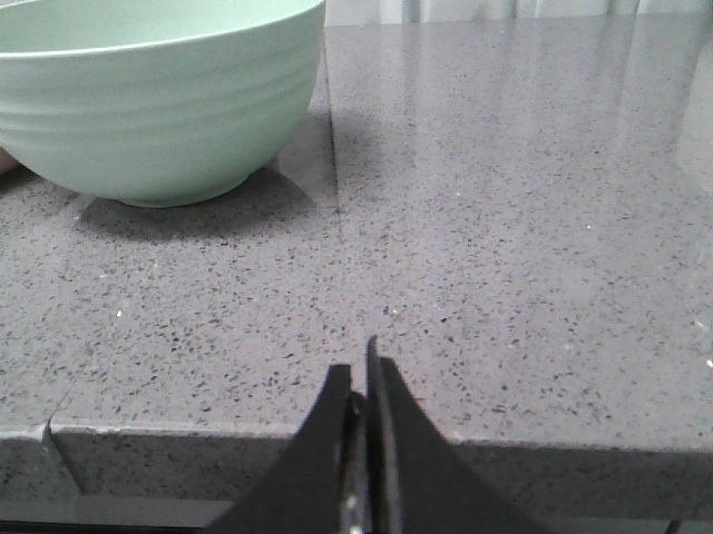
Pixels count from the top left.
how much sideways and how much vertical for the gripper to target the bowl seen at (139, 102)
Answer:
9.1 cm left, 5.0 cm up
